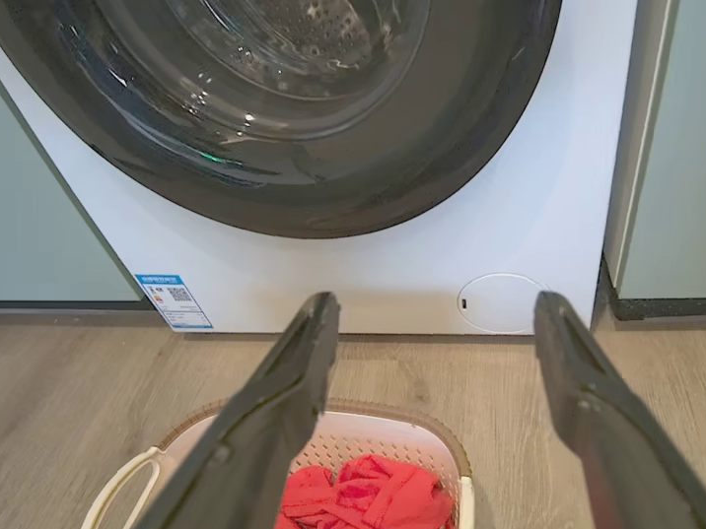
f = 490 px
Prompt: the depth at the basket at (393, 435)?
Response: ~46.3 cm

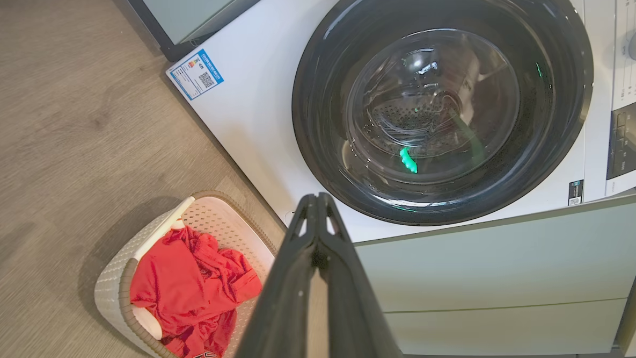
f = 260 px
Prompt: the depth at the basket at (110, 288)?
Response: ~32.9 cm

